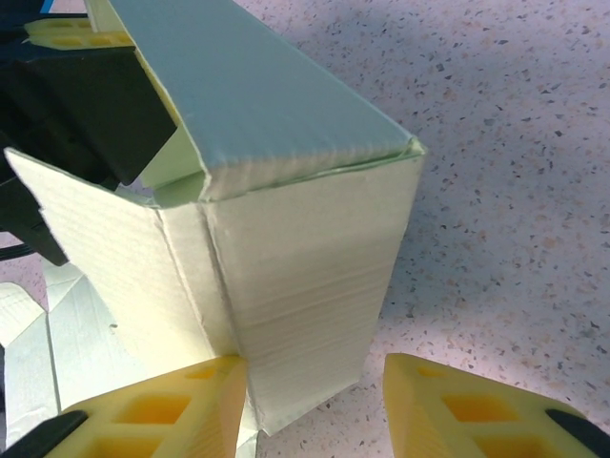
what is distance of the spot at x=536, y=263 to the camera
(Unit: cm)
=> Roughly 14 cm from the viewpoint.
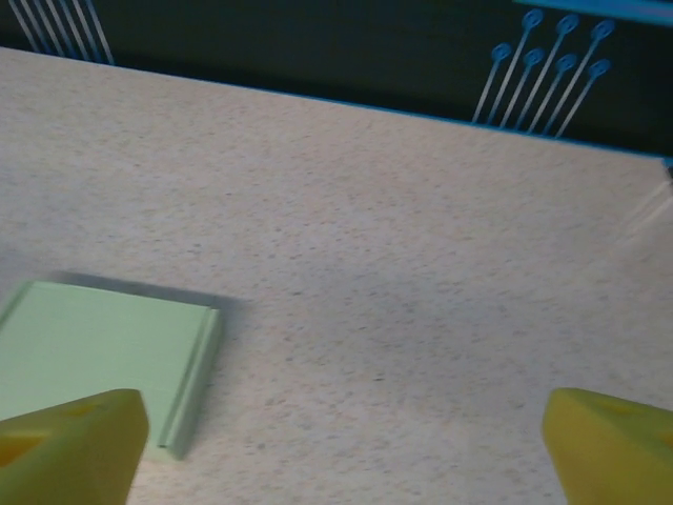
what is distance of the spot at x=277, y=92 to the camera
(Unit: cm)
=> Roughly 56 cm from the viewpoint.
